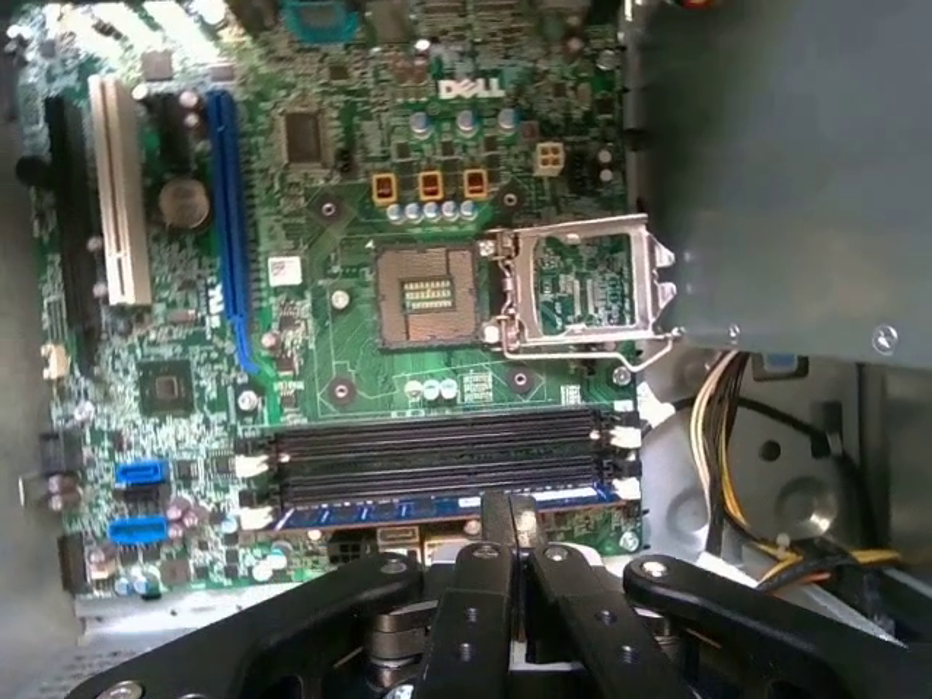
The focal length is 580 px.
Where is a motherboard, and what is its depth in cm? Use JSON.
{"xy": [338, 243], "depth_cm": 23.6}
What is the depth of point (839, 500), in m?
0.26
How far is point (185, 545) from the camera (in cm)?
24.0
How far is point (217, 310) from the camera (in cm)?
23.4
